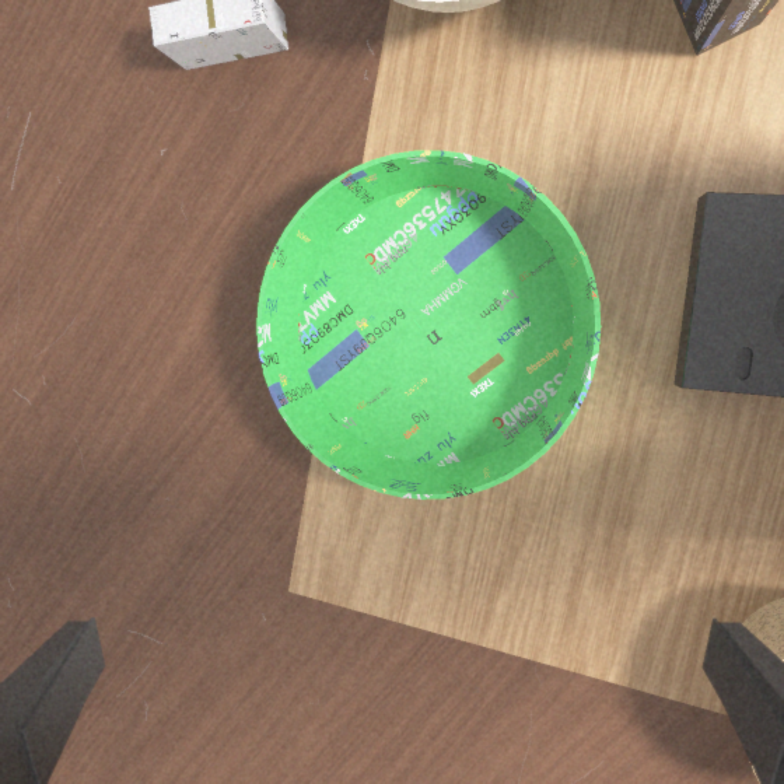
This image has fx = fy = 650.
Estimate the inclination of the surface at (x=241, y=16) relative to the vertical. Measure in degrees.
90°

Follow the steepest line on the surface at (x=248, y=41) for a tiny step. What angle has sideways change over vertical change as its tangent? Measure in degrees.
0°

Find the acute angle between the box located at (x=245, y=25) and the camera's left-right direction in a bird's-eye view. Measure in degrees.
5°

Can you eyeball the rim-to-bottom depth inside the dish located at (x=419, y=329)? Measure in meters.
0.033 m

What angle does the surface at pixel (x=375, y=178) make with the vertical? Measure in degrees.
10°

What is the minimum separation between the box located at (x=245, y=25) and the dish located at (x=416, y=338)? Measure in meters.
0.076 m

